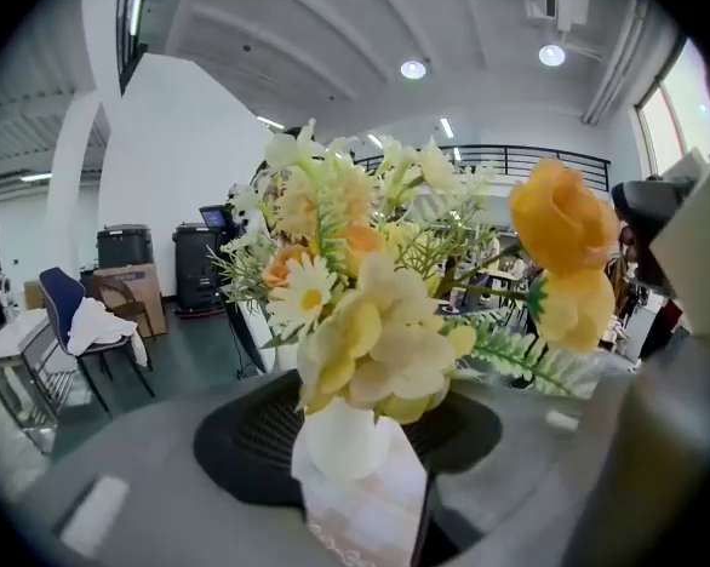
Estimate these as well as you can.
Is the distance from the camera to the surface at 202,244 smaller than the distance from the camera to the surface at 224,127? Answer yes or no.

yes

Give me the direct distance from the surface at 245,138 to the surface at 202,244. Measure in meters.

1.97m

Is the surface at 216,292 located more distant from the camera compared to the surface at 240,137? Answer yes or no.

no

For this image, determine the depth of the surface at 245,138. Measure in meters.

2.14m

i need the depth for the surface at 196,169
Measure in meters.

1.74m

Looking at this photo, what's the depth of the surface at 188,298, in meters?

1.52m

